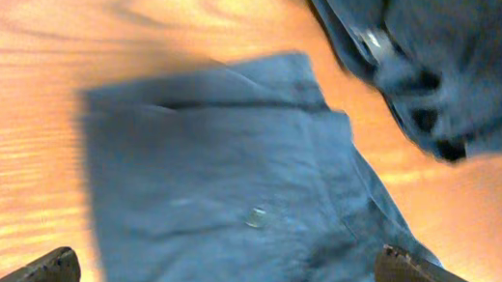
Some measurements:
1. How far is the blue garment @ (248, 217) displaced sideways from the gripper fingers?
Right: 0.016 meters.
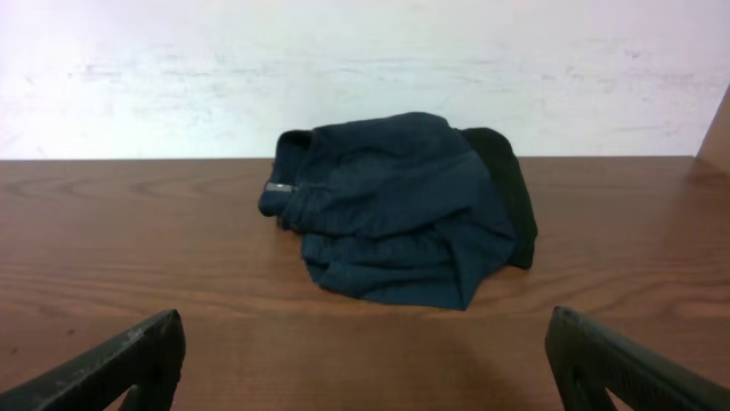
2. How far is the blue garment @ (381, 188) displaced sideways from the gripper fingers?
Right: 0.020 meters.
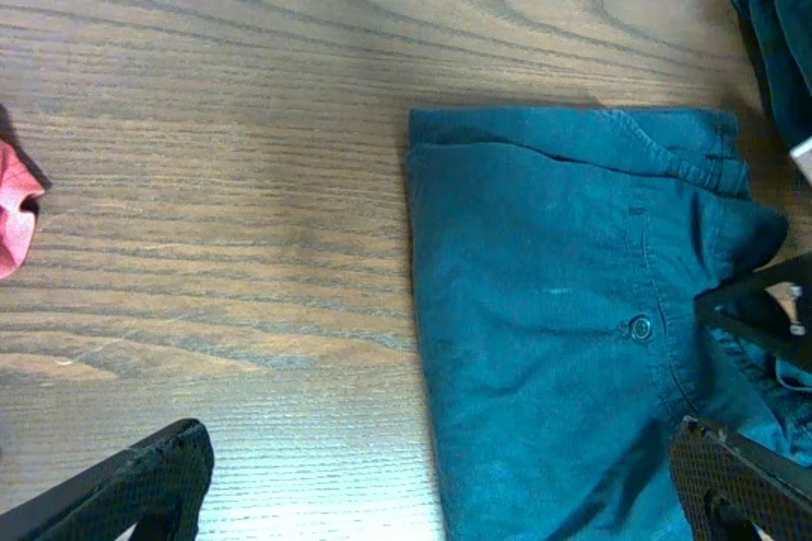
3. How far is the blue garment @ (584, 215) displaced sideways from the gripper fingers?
Right: 0.089 meters.
